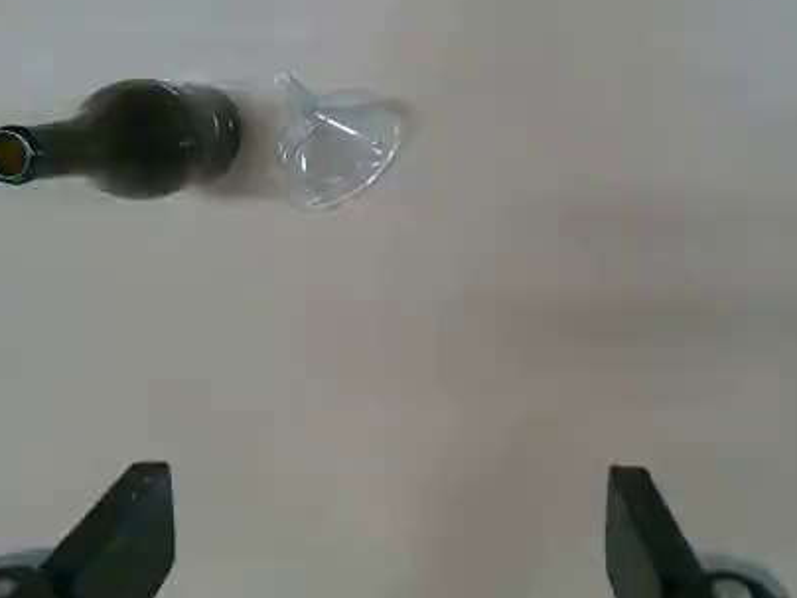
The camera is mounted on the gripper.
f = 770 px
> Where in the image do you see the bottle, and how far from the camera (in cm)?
(115, 141), 47.2 centimetres
